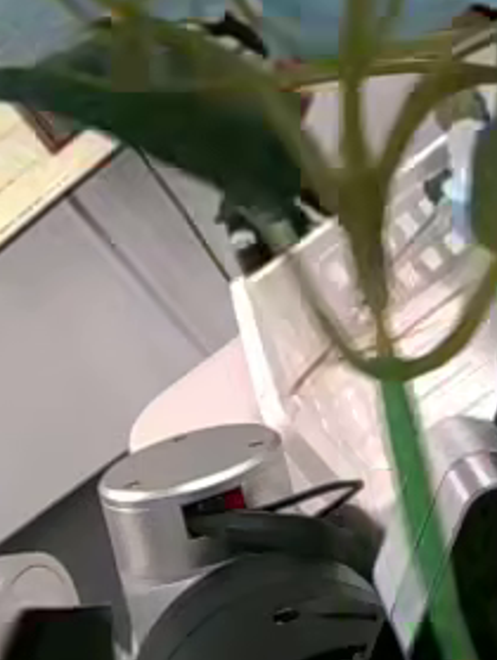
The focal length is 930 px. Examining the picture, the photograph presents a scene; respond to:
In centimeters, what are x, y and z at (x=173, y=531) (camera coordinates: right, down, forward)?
(-2.2, 6.0, 30.0)

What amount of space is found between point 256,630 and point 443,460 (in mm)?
86

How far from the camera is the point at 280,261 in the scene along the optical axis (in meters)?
0.818

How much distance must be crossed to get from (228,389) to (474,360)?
312 mm

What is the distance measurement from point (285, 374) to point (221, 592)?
1.433 feet

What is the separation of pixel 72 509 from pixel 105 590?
44.3cm

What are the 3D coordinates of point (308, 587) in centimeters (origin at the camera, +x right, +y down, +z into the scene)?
(1.6, 6.6, 25.4)

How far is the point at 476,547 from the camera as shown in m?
0.165

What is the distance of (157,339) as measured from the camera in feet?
8.462

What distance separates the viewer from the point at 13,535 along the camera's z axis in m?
2.795

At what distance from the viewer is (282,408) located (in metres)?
0.621

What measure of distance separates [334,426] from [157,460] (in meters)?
0.414

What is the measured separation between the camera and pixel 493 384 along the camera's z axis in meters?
0.682

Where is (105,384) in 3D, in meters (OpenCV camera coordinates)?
(-0.389, 0.141, 2.620)

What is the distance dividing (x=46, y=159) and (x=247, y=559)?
1822 millimetres

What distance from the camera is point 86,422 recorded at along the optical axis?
2.669 meters

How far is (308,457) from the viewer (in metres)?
0.613

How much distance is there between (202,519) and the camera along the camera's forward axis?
29.6cm
